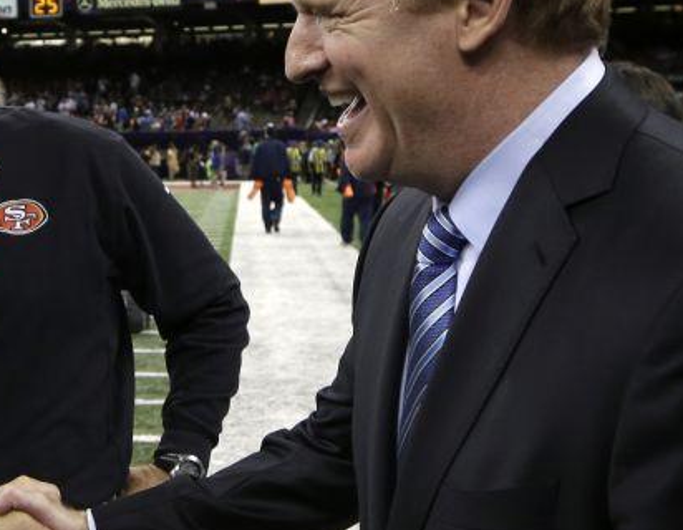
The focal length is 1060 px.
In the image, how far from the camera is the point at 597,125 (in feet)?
4.22

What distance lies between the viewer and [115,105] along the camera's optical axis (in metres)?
45.9

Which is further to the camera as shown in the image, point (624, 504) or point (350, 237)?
point (350, 237)

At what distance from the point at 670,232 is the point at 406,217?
0.67m

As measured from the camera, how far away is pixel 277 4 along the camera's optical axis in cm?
4230

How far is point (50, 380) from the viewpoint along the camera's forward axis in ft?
7.00

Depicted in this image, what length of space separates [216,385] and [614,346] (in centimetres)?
144

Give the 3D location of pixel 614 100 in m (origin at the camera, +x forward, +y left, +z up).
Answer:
(1.32, -0.33, 0.20)

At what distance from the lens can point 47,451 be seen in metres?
2.12

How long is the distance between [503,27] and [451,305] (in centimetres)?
36

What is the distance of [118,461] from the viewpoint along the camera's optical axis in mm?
2251

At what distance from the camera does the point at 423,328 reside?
1.44 metres

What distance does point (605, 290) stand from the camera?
113 cm

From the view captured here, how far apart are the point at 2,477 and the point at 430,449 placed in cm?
116

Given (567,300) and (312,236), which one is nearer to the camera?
(567,300)

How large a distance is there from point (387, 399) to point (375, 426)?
0.13ft

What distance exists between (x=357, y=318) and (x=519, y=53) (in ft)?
1.85

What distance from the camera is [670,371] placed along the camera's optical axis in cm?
102

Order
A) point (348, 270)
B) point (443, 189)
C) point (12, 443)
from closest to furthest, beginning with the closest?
point (443, 189) → point (12, 443) → point (348, 270)

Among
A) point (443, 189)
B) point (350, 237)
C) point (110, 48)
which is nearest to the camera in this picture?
point (443, 189)

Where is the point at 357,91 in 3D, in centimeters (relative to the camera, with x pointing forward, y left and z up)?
(144, -2, 24)

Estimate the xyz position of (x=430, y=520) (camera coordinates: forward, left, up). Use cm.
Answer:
(124, -10, -29)

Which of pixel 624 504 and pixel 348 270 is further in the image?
pixel 348 270
